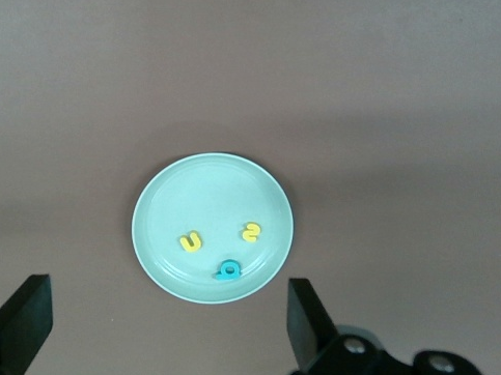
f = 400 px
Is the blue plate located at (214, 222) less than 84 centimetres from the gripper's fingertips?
yes
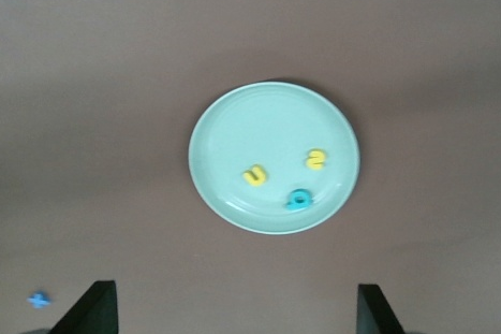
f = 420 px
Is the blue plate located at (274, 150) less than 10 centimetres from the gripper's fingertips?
no
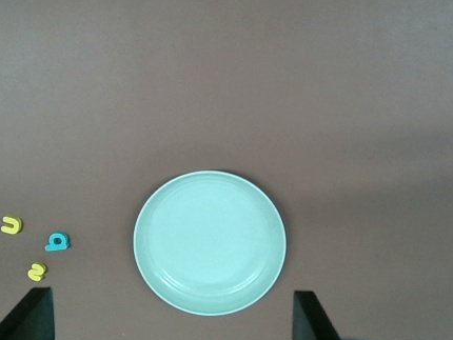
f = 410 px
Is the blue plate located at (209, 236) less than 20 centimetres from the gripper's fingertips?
no
